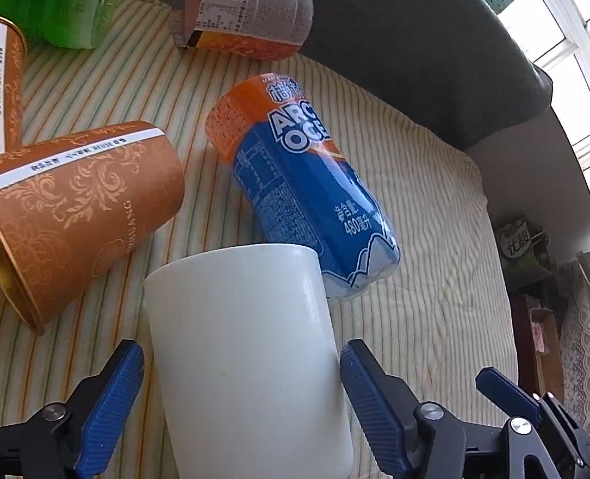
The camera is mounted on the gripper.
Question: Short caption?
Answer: Gripper around a white cylinder

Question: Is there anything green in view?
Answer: Yes, there is a green object at the top left.

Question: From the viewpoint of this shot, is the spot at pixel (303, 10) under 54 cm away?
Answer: Yes.

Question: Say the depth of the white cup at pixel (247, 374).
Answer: About 9.4 cm.

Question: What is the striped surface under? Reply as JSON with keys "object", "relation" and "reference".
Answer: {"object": "striped surface", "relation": "under", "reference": "cylindrical containers"}

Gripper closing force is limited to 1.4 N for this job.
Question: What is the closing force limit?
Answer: The closing force limit is 1.4 N.

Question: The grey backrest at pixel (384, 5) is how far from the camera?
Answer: About 30.0 cm.

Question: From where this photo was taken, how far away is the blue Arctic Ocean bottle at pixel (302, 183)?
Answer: About 15.5 cm.

